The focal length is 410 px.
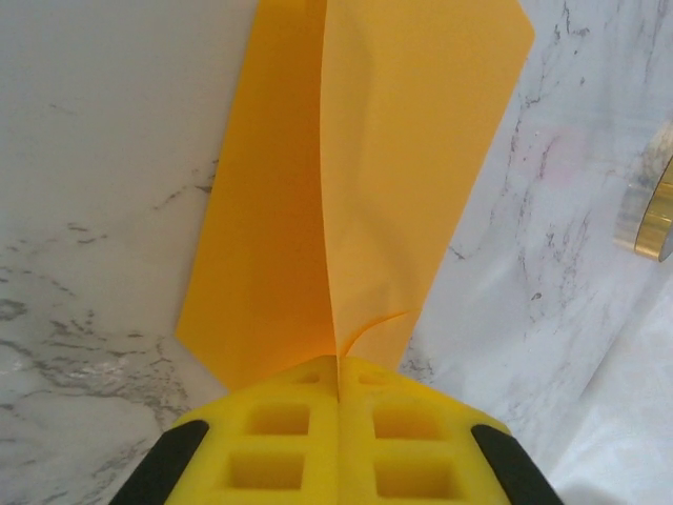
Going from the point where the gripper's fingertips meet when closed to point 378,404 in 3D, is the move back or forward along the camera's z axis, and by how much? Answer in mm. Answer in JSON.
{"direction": "back", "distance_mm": 26}

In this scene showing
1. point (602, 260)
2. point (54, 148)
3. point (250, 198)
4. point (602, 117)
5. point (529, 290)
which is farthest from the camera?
point (602, 260)

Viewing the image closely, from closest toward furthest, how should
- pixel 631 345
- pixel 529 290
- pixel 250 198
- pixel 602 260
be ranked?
pixel 250 198, pixel 529 290, pixel 602 260, pixel 631 345

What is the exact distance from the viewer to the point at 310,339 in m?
0.11

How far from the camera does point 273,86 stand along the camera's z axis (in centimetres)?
8.0

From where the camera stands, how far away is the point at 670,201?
34.9cm

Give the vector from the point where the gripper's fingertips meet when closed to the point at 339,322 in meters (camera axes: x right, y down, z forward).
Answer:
(0.000, -0.009, 0.023)

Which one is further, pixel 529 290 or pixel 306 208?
pixel 529 290

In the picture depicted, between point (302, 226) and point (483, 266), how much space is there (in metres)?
0.11

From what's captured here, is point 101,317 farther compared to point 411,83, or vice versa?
point 411,83

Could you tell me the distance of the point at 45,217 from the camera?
0.07 metres

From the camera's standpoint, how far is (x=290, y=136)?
8.6cm

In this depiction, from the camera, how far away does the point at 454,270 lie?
0.545ft

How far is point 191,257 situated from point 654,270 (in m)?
0.66

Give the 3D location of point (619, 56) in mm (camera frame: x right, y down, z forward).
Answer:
(133, -91, 190)

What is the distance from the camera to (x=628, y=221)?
336mm

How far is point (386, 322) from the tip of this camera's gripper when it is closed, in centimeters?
4.9

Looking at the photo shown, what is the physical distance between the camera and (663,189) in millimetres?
351

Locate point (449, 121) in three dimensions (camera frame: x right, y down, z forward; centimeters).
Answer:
(3.4, -3.9, 12.2)

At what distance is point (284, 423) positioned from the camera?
0.234 feet

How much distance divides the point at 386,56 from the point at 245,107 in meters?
0.04

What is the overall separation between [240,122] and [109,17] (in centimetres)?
2.6

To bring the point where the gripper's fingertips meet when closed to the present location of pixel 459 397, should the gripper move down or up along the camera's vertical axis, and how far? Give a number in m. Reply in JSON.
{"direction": "down", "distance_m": 0.053}

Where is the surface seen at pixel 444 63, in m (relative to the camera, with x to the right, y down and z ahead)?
(0.030, -0.051, 0.112)

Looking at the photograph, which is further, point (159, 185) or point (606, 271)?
point (606, 271)

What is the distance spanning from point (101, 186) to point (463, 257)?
0.13m
